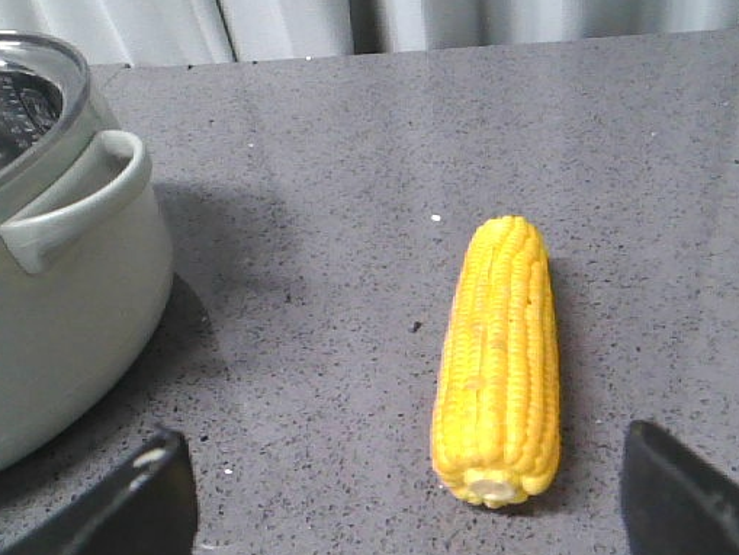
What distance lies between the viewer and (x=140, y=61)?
70.6 centimetres

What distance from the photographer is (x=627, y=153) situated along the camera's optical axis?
0.470 meters

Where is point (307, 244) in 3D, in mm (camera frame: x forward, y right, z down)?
(448, -39, -21)

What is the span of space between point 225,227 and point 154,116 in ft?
0.631

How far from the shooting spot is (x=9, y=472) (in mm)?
346

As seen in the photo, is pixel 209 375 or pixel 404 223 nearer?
pixel 209 375

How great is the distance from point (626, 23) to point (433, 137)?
245mm

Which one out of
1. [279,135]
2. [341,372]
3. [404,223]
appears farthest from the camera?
[279,135]

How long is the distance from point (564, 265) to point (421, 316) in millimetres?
87

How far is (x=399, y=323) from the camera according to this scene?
1.253ft

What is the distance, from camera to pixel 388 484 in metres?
0.308

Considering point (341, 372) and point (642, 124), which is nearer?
point (341, 372)

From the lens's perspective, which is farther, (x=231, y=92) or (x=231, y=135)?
(x=231, y=92)

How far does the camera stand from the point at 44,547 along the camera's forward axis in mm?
82

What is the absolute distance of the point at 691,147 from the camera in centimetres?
46.3

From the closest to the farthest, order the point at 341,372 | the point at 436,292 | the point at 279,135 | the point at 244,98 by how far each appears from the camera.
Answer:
1. the point at 341,372
2. the point at 436,292
3. the point at 279,135
4. the point at 244,98

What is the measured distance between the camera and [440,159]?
0.500 metres

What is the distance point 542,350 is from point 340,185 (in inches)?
9.33

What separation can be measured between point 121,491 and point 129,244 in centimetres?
27.0

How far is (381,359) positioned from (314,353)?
3.7 centimetres

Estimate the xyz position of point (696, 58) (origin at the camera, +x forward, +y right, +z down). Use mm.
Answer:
(553, 257, -172)

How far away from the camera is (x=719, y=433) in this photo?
0.300m

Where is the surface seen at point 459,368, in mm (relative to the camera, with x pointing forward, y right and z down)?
(292, 37, 38)
